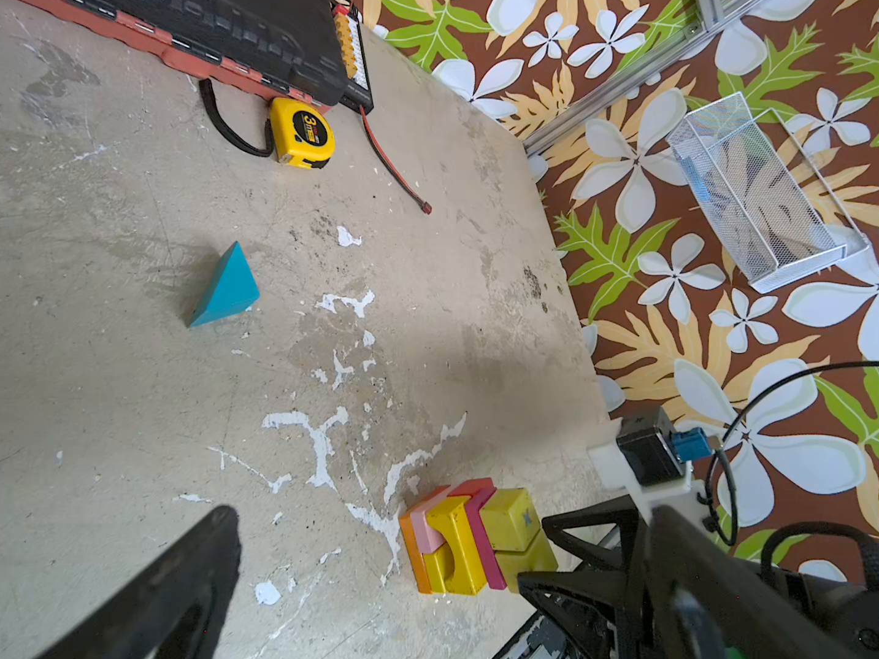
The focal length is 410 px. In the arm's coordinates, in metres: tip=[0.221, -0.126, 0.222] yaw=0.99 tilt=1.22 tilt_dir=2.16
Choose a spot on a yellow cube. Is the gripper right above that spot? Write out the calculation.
Yellow cube: pixel (509, 515)
Going straight down, the gripper lands at: (139, 568)
Gap right in the image ≈ 0.193 m
Gap up in the image ≈ 0.030 m
Image right, in the arm's axes = (cos(yaw), sin(yaw)) = (cos(0.99), sin(0.99)) = (0.549, 0.836)
Image up, in the arm's axes = (-sin(yaw), cos(yaw)) = (-0.836, 0.549)
Move = gap right · image right + gap up · image up = 0.193 · (0.549, 0.836) + 0.030 · (-0.836, 0.549) = (0.081, 0.178) m
Goal = tip + move = (0.221, -0.126) + (0.081, 0.178) = (0.302, 0.052) m
Length of the move = √(0.081² + 0.178²) = 0.196 m
Lined up (within 0.02 m)? 0.196 ≥ 0.02, so no
